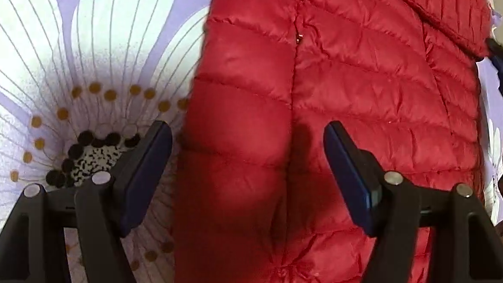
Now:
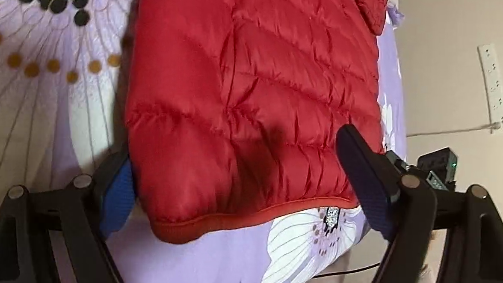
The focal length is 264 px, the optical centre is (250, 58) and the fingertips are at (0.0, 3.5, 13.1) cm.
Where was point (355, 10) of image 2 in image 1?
[452, 55]
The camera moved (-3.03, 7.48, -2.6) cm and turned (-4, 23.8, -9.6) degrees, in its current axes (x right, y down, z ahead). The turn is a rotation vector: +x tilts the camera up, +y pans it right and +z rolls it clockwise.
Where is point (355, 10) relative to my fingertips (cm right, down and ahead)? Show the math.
Match in image 1: (452, 55)
Lens distortion: too large to triangulate
Depth by eye ≈ 32.7 cm
Right of the camera ≈ 14.0 cm
Down from the camera ≈ -6.4 cm
From the fingertips = (right, down, depth) - fingertips = (14.0, -6.4, 32.7) - (0.0, 3.5, 13.1) = (14.0, -9.9, 19.6) cm
Would the fingertips close on that exact spot? no
